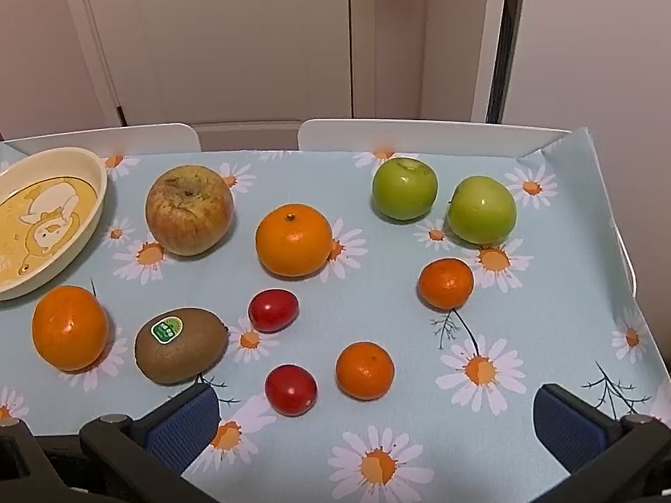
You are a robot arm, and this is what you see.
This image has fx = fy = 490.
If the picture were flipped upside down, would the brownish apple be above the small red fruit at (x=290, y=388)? no
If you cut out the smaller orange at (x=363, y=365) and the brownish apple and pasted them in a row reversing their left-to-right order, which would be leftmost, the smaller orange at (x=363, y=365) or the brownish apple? the smaller orange
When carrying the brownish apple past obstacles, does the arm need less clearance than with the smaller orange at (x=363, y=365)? no
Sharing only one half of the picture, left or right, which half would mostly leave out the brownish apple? right
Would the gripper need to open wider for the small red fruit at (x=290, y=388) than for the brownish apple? no
